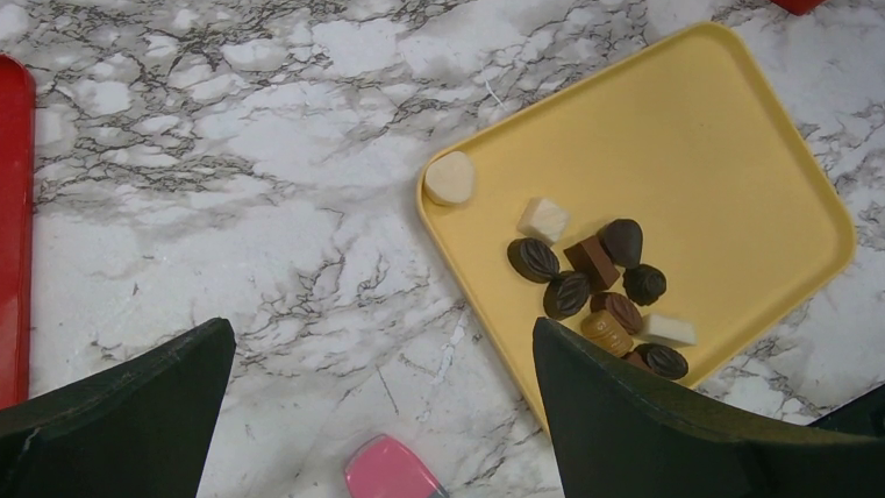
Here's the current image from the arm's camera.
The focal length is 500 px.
| fingertip plane to the tray at column 663, row 146 | 0.23 m |
| end effector approach offset of the brown chocolate at column 587, row 256 | 0.13 m |
| side shift to align with the brown chocolate at column 587, row 256 | right 0.13 m |
| the tray at column 663, row 146 horizontal side vs hand | right |
